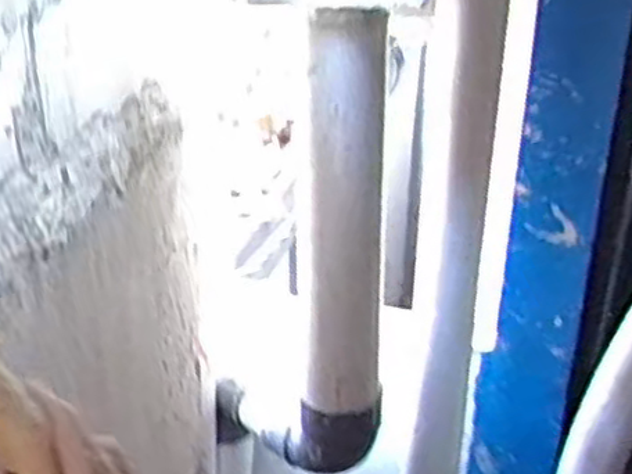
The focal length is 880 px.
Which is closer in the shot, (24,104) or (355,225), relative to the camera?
(24,104)

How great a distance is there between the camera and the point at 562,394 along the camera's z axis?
153.9 cm

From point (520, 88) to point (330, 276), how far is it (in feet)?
1.326

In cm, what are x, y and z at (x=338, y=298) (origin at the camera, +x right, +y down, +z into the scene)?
(3.0, 8.3, 118.6)

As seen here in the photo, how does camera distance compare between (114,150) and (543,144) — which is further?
(543,144)

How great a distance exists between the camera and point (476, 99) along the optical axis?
124.0 cm

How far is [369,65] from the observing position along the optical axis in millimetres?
1065

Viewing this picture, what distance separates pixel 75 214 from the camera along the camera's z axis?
0.811m

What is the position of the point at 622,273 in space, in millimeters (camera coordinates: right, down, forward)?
(509, 62, 1530)

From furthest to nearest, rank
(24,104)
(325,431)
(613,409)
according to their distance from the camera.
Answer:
1. (613,409)
2. (325,431)
3. (24,104)

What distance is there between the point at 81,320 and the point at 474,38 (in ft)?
2.103

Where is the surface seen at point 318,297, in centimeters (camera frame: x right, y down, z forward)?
(0.2, 8.1, 118.7)

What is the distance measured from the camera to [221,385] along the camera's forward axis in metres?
1.411

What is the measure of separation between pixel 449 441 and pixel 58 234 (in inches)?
32.87

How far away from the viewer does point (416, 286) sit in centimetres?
135.7

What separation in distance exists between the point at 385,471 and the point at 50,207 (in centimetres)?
100.1

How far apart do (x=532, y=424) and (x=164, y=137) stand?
880 millimetres

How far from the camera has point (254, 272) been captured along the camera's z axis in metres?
1.763

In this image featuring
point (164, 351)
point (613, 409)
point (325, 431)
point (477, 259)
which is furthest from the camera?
point (613, 409)

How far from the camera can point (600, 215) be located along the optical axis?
144.1 cm

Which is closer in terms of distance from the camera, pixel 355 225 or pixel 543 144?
pixel 355 225

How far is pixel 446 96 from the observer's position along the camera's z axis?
1.165 m

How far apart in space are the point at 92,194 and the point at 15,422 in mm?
519
